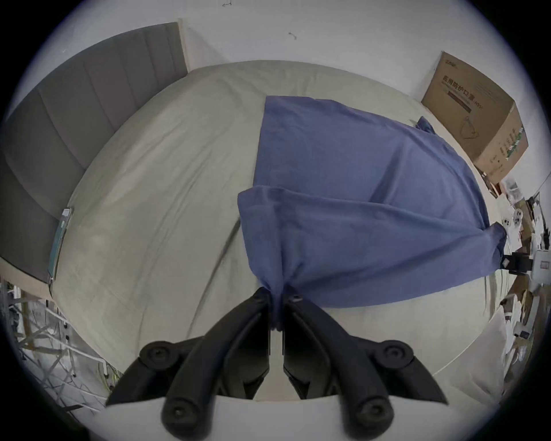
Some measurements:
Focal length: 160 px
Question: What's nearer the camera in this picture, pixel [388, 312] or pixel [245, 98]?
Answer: pixel [388, 312]

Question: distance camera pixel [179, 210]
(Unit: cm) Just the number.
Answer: 17.0

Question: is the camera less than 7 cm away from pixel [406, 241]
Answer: No

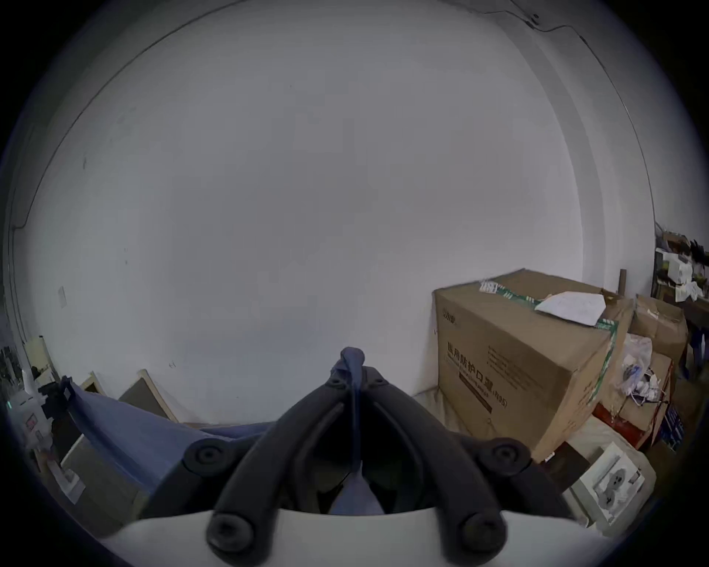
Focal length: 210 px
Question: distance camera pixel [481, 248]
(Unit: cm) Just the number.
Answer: 77.6

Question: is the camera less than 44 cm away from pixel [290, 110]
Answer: No

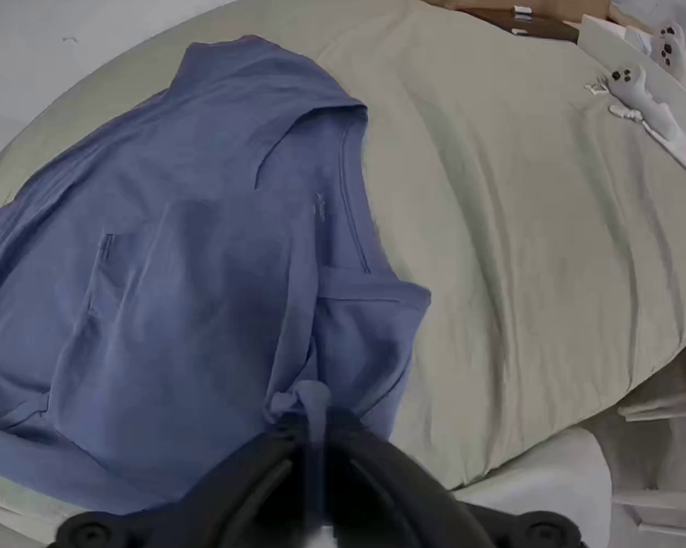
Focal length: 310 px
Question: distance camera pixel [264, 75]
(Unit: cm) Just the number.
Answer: 29.5

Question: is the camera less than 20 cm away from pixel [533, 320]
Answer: Yes

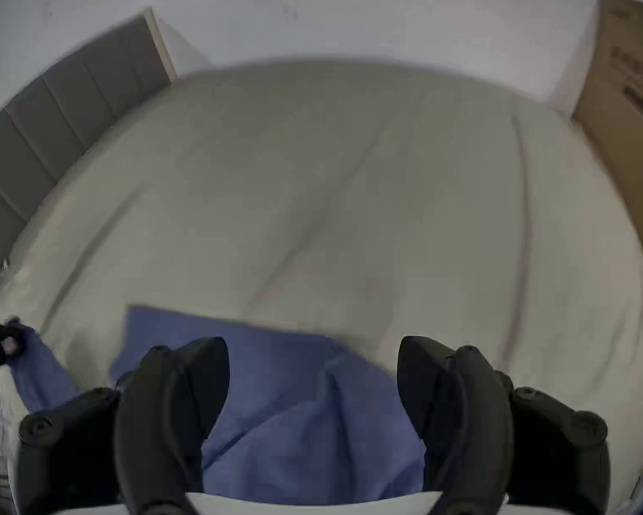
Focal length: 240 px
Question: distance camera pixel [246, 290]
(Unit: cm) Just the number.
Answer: 20.3

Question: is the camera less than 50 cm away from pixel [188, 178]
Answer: Yes

